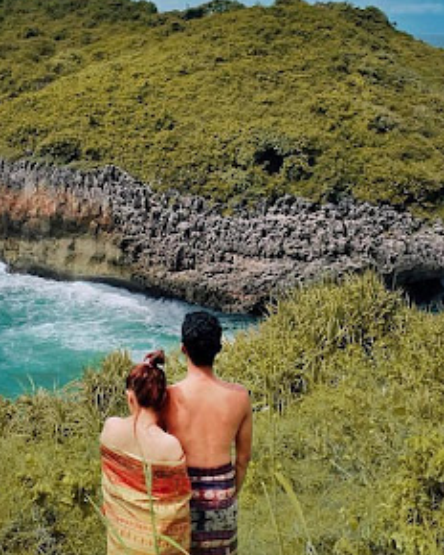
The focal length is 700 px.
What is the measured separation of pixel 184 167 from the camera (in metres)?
25.1

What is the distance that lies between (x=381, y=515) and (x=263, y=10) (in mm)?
36899

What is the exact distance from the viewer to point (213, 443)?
362cm

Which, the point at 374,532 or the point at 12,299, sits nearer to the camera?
the point at 374,532

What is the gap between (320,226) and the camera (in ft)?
77.1

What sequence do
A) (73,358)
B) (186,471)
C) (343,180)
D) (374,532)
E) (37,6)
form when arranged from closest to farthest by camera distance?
(186,471)
(374,532)
(73,358)
(343,180)
(37,6)

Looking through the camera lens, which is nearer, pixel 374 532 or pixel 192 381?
pixel 192 381

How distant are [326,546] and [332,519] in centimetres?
34

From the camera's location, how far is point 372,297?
12.2 metres

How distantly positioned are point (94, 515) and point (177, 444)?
2877 mm

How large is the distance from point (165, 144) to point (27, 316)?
831 centimetres

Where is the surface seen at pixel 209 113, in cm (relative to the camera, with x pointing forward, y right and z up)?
(2815, -52, 677)

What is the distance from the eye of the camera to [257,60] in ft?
106

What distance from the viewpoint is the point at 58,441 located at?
8.37 m

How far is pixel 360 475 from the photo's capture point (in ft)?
18.6

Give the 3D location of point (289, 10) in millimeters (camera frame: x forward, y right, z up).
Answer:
(37244, 3729, 14684)

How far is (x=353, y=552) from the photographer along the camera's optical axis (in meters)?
4.18

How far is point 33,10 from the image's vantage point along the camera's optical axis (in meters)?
47.3

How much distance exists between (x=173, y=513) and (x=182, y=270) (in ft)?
69.8

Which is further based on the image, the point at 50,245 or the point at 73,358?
the point at 50,245

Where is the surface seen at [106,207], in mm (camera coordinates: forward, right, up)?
(25295, -4286, 2606)

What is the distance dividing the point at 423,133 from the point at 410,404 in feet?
72.6

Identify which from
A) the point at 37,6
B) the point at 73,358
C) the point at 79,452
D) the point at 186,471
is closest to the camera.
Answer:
the point at 186,471
